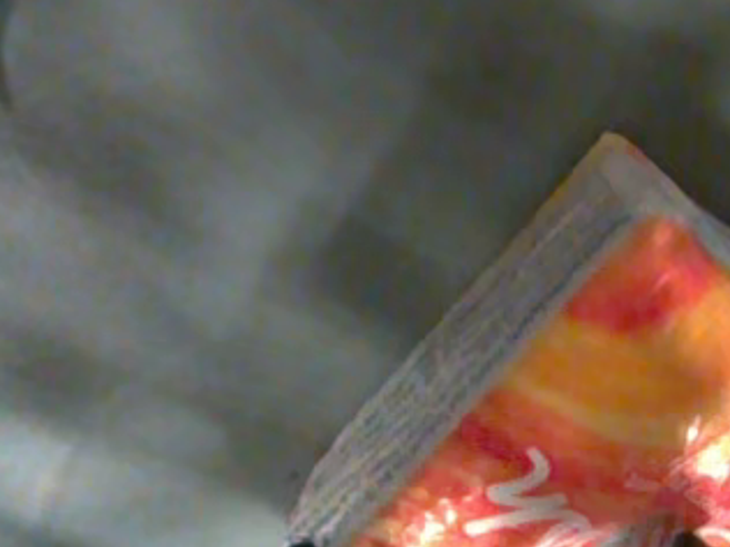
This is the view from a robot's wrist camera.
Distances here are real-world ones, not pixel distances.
I'm wondering how far the point at (x=347, y=347) is from the point at (x=442, y=423).
Answer:
1 in
Estimate how far the glossy foil snack pouch seen at (x=659, y=451) lies from the point at (x=405, y=26) in the physical scene.
Answer:
2 in
How far away from the viewer does the point at (x=442, y=423) sit?
Answer:
3 in
I need the actual distance from the point at (x=569, y=407) to the point at (x=234, y=273), not the on-screen one.
Answer:
2 in
From the point at (x=155, y=384), how far is the point at (x=329, y=49)?
Answer:
2 in
depth from camera for the point at (x=329, y=49)
Answer:
3 in
So how far away from us is the glossy foil snack pouch seen at (x=659, y=451) in this picture?
Answer:
3 in
From this vantage point, how far off is the point at (x=569, y=407)?
Answer:
3 in
